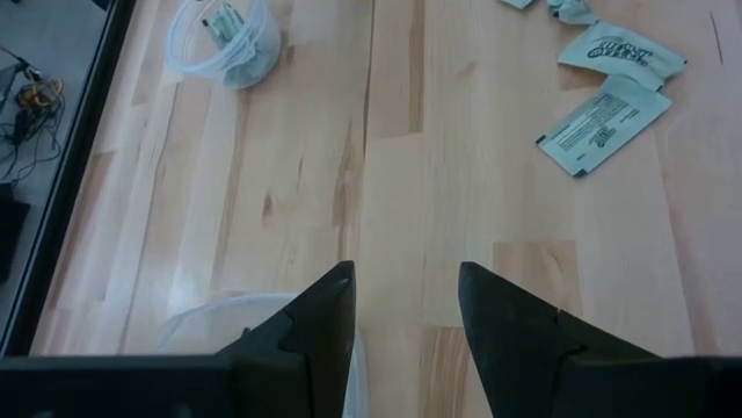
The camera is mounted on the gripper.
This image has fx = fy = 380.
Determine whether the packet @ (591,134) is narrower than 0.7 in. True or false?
false
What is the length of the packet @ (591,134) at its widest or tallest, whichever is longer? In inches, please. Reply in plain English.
Around 2.4 in long.
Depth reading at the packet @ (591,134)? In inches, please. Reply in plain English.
8.3 in from the camera.
